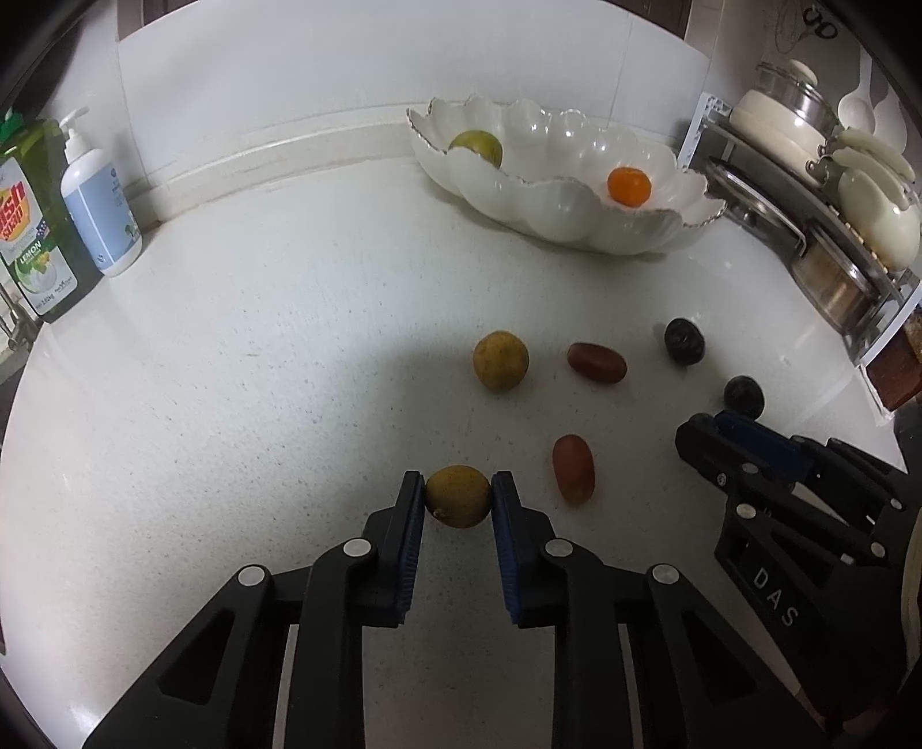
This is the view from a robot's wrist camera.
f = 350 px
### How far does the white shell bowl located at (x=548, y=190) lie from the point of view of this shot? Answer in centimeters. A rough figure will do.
17 cm.

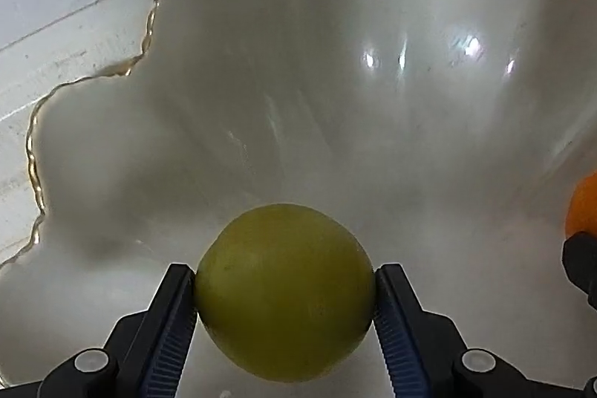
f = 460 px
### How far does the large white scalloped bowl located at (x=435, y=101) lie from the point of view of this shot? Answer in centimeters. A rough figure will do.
19 cm.

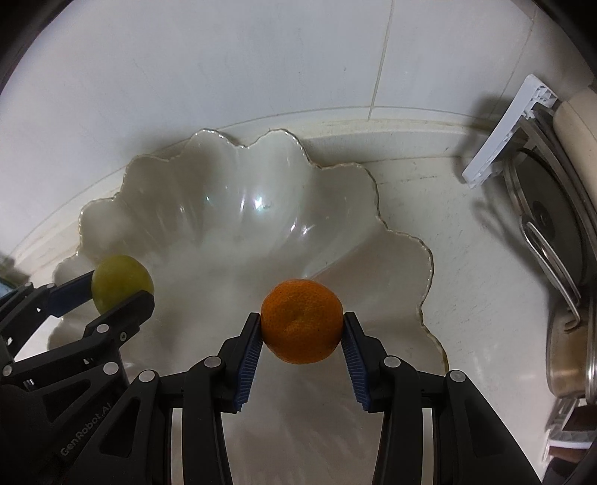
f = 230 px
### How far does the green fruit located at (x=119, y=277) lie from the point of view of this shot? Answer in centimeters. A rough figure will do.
11 cm.

